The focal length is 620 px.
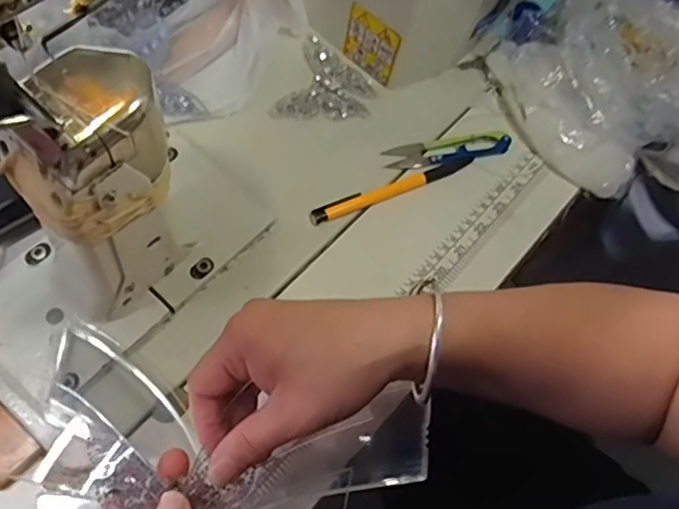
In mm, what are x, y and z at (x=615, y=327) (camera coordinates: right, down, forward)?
(152, 41, 342)

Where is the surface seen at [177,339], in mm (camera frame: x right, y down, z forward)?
(-109, 57, 414)

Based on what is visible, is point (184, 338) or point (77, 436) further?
point (184, 338)

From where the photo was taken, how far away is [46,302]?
403 mm

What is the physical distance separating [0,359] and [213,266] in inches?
5.72

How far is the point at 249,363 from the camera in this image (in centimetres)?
29.4

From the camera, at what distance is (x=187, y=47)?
499 mm

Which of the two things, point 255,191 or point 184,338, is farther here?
point 255,191

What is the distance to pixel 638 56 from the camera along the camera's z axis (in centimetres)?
52.7

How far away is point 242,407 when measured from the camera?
326mm

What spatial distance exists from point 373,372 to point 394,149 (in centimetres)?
25.6

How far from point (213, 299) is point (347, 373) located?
0.568 feet

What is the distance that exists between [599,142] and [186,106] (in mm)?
317

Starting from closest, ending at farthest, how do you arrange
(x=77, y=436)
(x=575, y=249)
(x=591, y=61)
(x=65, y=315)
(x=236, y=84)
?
(x=77, y=436) → (x=65, y=315) → (x=591, y=61) → (x=236, y=84) → (x=575, y=249)

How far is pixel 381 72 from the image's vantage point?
51.2 centimetres

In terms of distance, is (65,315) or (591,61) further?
(591,61)

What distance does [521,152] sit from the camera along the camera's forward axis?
505 mm

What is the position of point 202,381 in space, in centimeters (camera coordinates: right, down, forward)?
(-6.8, 6.3, 30.3)

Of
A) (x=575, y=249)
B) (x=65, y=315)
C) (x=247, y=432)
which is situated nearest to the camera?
(x=247, y=432)

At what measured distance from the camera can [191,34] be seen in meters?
0.504

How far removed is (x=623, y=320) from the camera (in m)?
0.347

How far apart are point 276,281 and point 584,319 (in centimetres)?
20.7

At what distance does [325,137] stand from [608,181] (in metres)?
0.224
